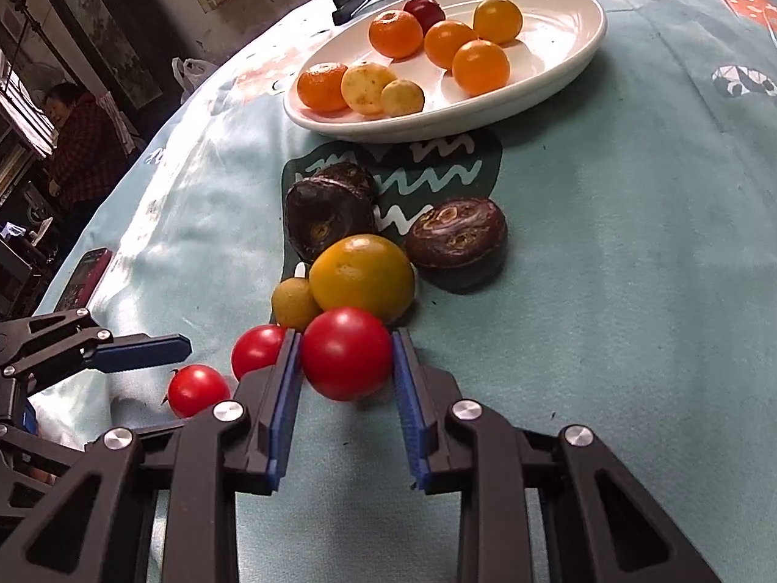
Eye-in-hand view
Does the red tomato @ (348, 352) measure wider than 6cm across?

No.

Which one is closer to the lens, the white plate or the large yellow fruit @ (365, 272), in this image?

The large yellow fruit.

At what distance from the camera does the red tomato @ (348, 352) appear?

10.7cm.

